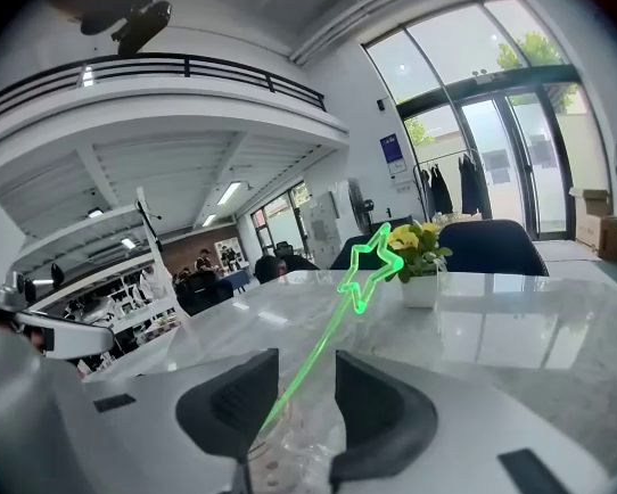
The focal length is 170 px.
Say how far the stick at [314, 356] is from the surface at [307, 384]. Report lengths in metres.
0.05 metres

